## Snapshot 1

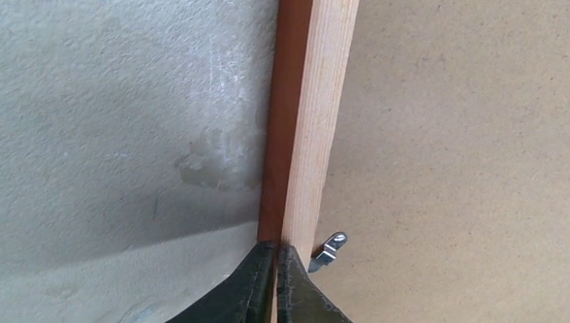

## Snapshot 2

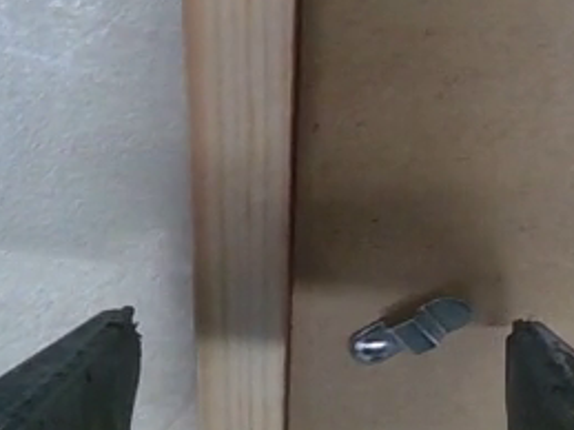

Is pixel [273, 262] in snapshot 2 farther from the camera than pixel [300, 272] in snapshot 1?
yep
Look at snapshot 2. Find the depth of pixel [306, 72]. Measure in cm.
roughly 14.3 cm
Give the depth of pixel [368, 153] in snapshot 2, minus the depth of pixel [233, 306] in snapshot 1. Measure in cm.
6.5 cm
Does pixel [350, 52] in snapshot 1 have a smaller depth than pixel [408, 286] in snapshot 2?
yep
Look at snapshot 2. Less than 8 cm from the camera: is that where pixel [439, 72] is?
nope
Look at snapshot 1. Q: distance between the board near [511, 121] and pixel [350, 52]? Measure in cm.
roughly 10.7 cm
